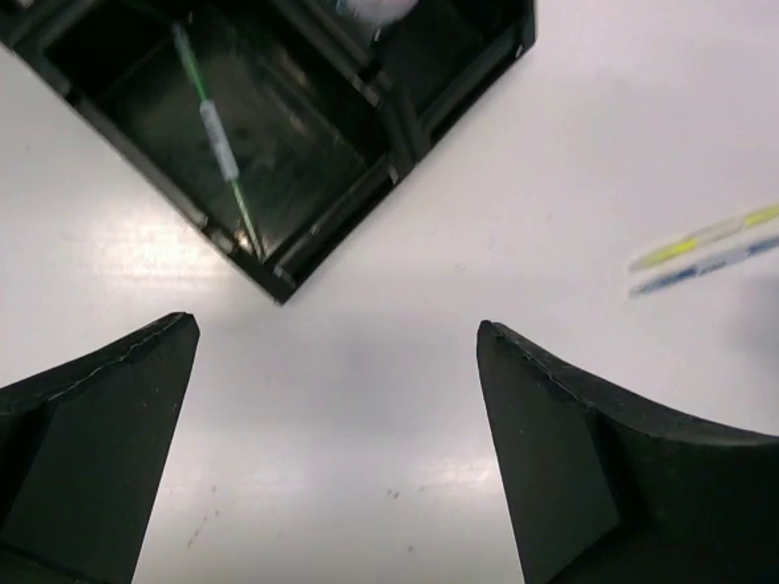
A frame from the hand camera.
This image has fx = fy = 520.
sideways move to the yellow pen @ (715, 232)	28 centimeters to the right
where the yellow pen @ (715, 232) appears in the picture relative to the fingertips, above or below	above
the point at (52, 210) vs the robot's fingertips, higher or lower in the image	higher
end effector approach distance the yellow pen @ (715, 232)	19 centimeters
